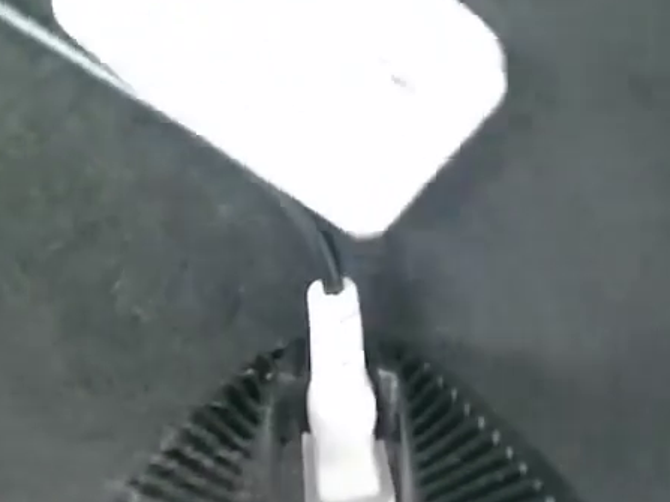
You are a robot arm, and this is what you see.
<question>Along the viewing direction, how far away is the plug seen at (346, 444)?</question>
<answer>119 mm</answer>
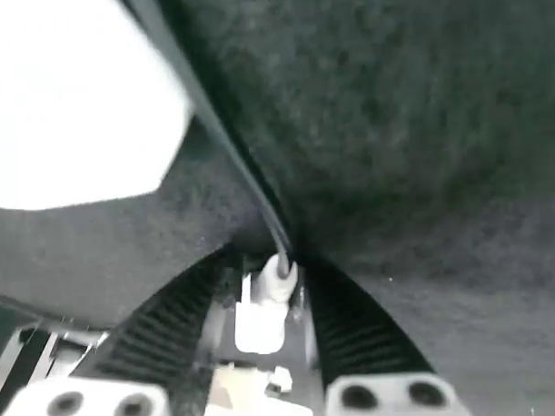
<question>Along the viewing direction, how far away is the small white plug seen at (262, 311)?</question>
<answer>125 mm</answer>
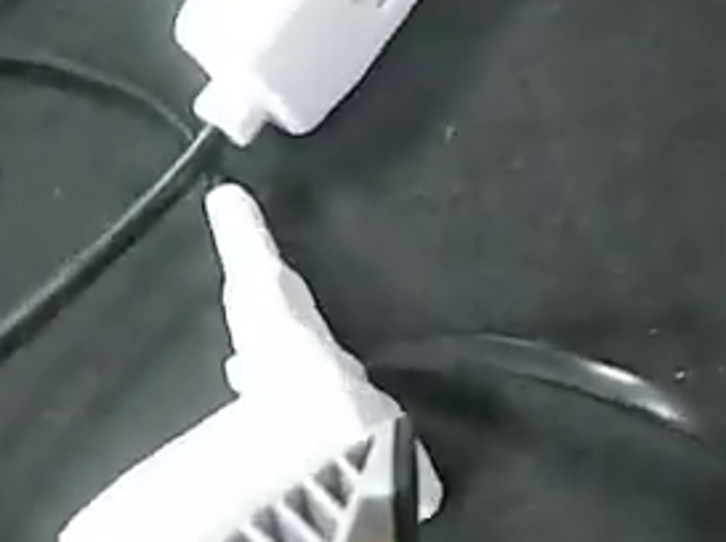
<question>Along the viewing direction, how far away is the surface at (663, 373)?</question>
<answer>182 mm</answer>
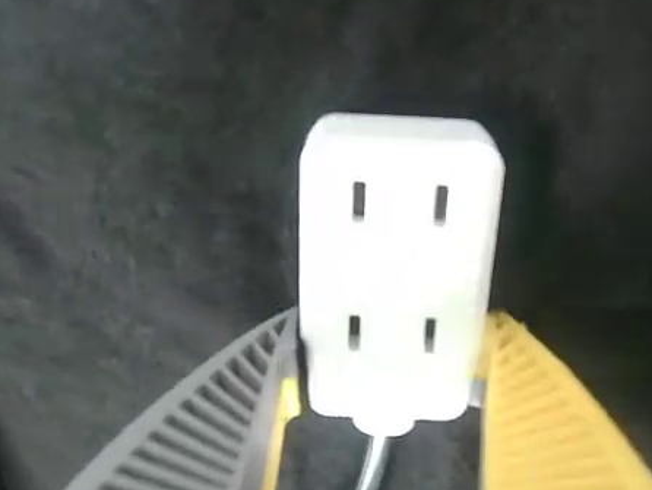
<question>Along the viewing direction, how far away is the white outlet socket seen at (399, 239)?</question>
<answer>119 mm</answer>
